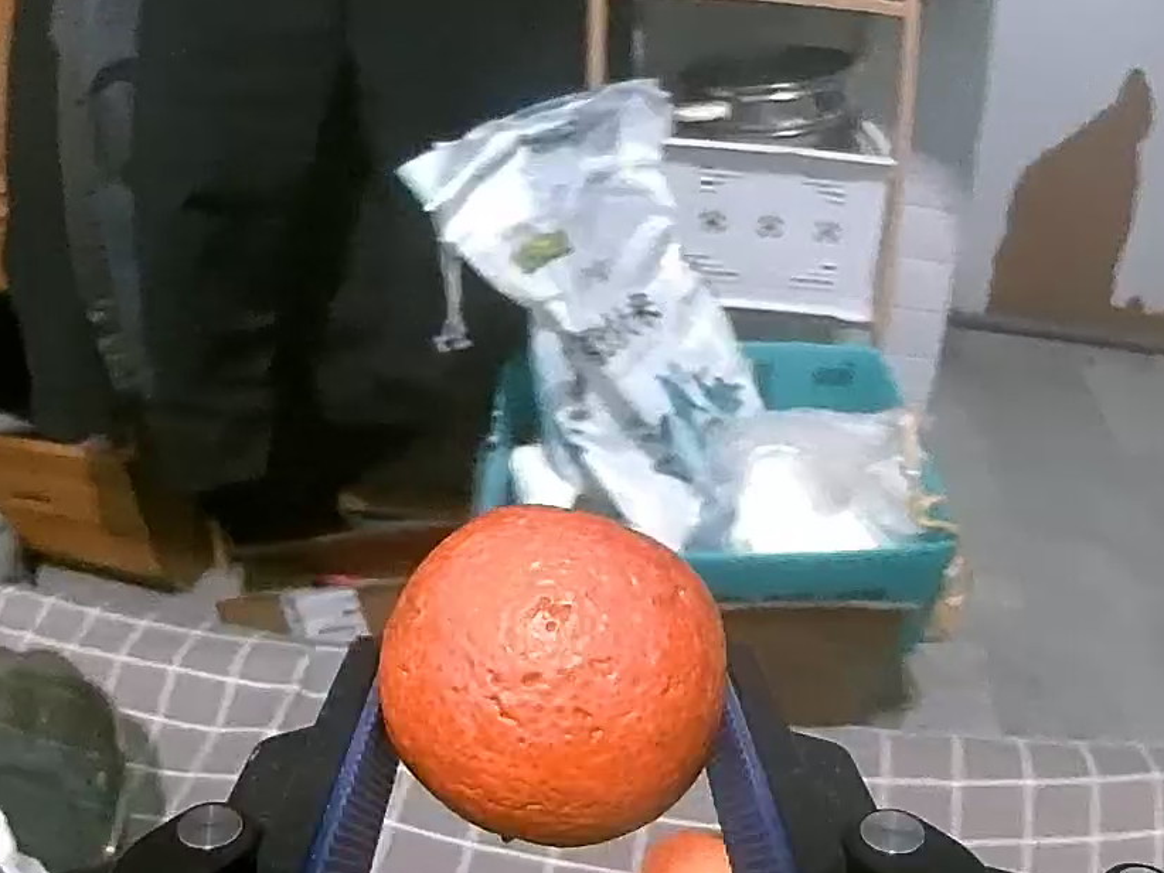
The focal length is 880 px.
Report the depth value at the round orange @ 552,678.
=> 9.0 centimetres
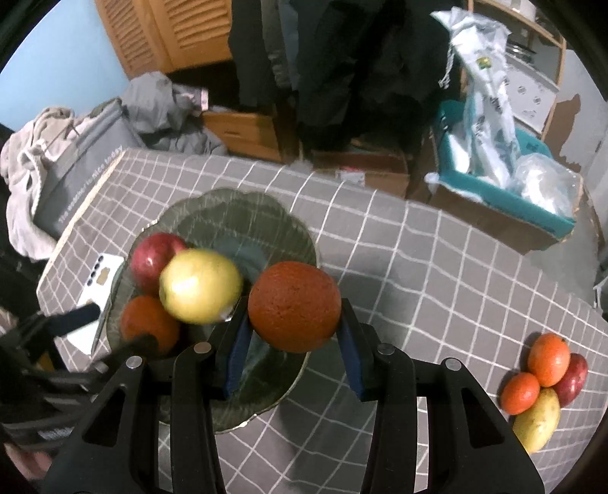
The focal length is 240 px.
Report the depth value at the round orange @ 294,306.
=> 9.3 centimetres
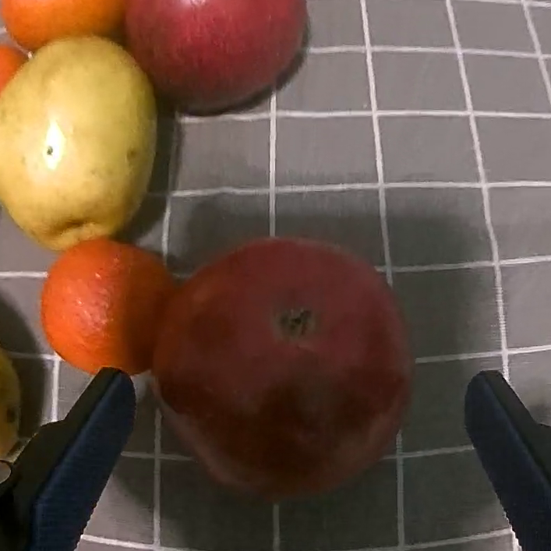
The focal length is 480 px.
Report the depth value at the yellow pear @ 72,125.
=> 12.5 centimetres
